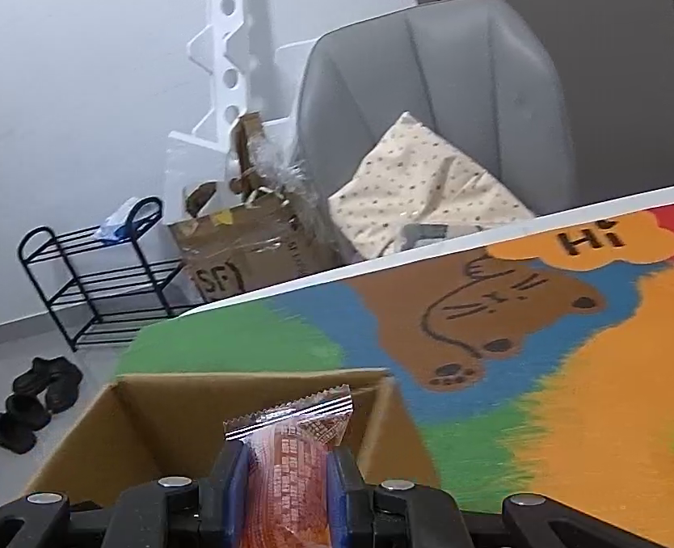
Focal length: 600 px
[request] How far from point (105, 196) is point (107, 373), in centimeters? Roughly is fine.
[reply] 67 cm.
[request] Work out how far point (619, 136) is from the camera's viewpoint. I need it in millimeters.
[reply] 1897 mm.
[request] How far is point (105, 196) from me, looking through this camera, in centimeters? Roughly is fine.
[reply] 219 cm.
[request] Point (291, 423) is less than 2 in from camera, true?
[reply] Nope.
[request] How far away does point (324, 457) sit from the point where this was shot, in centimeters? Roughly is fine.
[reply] 13 cm.
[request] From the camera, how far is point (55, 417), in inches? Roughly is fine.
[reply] 76 in.
